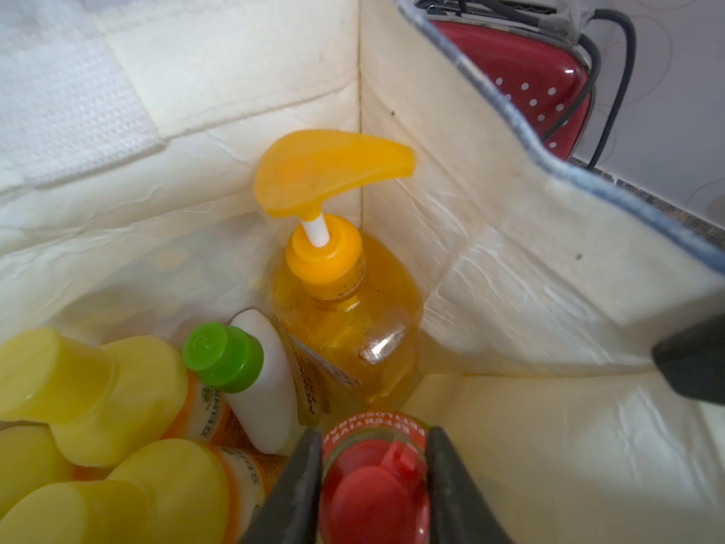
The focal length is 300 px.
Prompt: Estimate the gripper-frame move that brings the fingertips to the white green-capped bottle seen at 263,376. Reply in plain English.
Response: The fingertips will meet the white green-capped bottle seen at 263,376 after a gripper-frame move of 6.0cm to the left, 3.5cm down and 6.2cm forward.

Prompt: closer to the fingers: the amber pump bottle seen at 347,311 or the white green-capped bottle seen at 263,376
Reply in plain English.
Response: That would be the amber pump bottle.

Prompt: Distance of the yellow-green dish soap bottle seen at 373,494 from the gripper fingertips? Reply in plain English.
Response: The yellow-green dish soap bottle seen at 373,494 is 1.9cm away.

